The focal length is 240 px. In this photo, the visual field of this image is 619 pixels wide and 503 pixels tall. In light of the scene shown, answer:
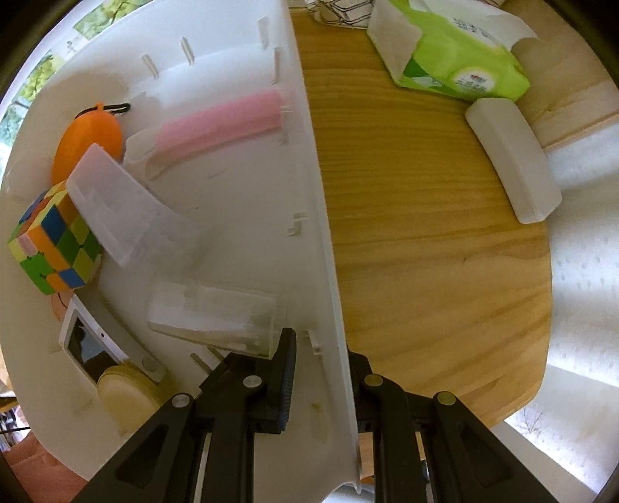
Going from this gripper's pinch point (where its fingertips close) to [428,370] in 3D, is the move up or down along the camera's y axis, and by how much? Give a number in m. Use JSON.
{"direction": "down", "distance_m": 0.027}

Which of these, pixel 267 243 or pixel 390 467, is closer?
pixel 390 467

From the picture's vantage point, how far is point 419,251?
138 mm

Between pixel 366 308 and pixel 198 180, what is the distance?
0.124 meters

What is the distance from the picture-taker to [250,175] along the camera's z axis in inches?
4.86

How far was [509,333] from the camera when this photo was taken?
139 millimetres

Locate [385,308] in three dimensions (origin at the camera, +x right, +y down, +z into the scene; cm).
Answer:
(4.3, 2.1, 13.4)

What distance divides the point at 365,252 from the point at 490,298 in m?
0.107

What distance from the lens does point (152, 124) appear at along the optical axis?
11.6 cm

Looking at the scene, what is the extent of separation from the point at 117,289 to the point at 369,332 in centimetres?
15.8

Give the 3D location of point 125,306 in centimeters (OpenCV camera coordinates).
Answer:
(-11.5, 2.1, 11.2)

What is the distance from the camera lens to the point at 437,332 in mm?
135

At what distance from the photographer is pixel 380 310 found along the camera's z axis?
0.134 m

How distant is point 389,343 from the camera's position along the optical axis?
13.3 cm

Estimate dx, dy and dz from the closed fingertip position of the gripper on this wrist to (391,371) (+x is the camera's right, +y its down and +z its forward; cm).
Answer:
(4.8, 2.4, 0.3)

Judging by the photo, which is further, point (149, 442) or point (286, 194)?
point (286, 194)

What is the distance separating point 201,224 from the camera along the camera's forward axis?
120mm

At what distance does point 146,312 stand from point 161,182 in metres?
0.080

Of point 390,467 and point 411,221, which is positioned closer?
point 390,467

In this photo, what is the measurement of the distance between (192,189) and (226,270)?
5.3cm

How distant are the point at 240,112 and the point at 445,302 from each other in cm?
17.7

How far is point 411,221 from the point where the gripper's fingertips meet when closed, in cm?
9.5

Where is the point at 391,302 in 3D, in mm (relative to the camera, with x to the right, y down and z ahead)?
(47, 17, 134)

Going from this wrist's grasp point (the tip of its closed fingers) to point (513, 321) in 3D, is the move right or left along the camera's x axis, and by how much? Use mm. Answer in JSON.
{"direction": "right", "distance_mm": 165}

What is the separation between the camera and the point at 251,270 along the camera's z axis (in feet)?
0.397
